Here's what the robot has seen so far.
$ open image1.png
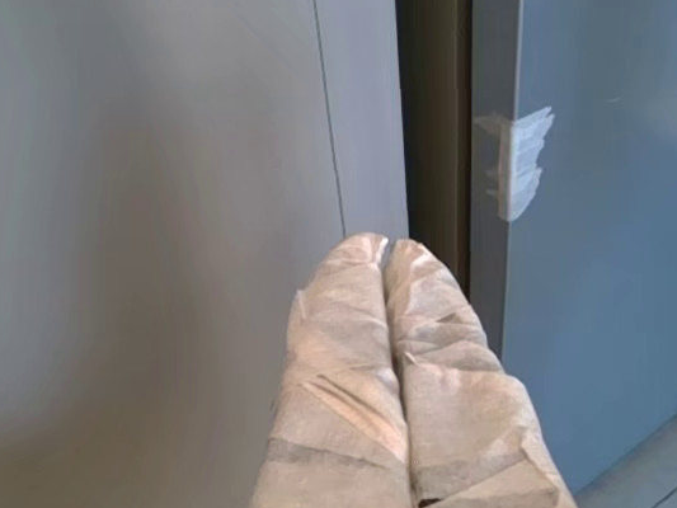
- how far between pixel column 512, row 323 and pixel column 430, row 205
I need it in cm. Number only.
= 13.0
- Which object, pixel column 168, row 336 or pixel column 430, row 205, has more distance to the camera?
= pixel column 430, row 205
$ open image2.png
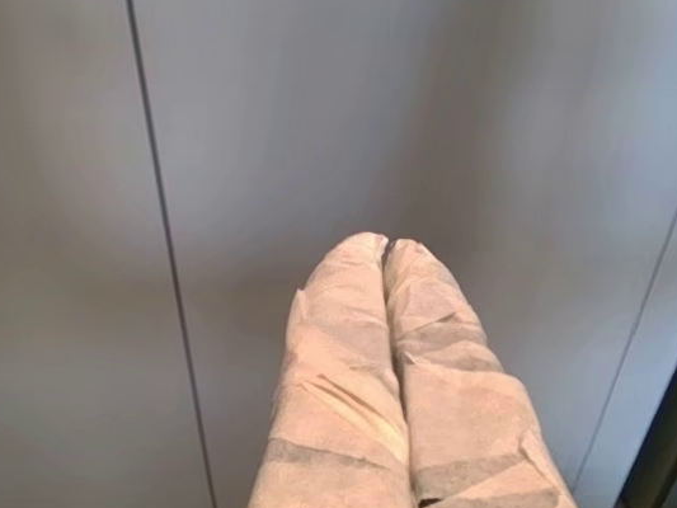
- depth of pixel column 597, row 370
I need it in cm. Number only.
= 90.6
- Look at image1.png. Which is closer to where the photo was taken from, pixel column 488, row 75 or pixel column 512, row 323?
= pixel column 488, row 75
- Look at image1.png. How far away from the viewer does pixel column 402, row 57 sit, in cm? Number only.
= 67.2
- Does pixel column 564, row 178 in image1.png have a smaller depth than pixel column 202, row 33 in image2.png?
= No
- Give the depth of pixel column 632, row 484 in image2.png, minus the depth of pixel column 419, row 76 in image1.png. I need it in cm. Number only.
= 43.9
